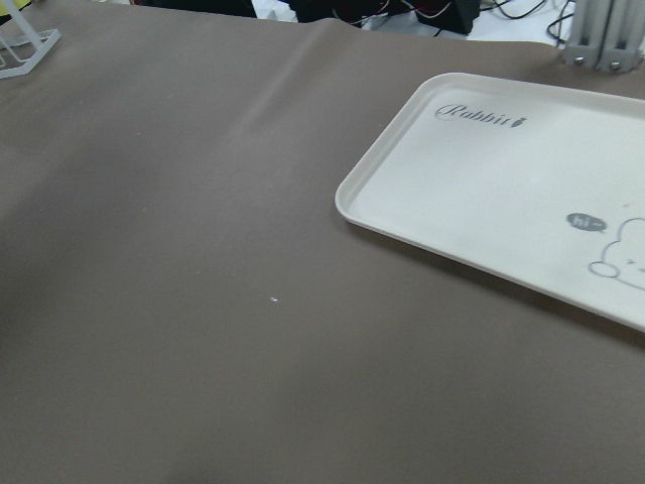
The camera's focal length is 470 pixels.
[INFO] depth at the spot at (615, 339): 0.307 metres
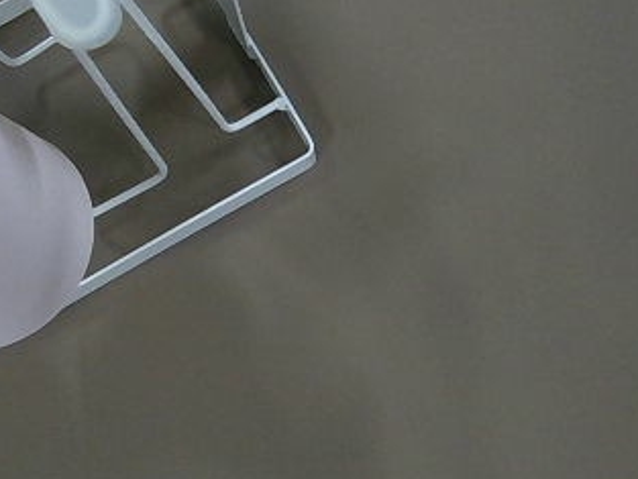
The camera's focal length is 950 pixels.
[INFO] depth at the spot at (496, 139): 0.390 metres
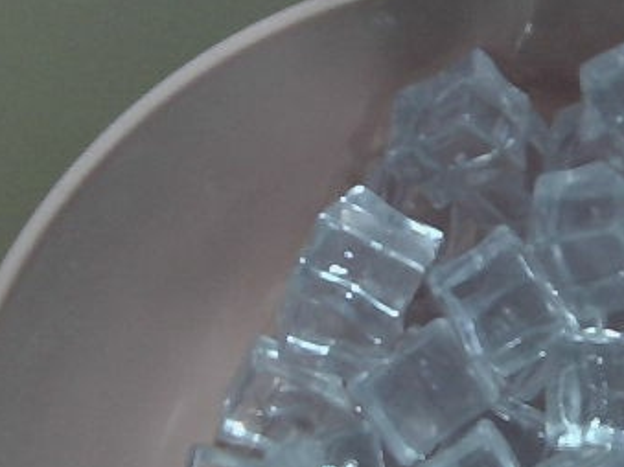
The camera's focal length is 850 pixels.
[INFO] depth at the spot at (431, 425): 0.165 metres
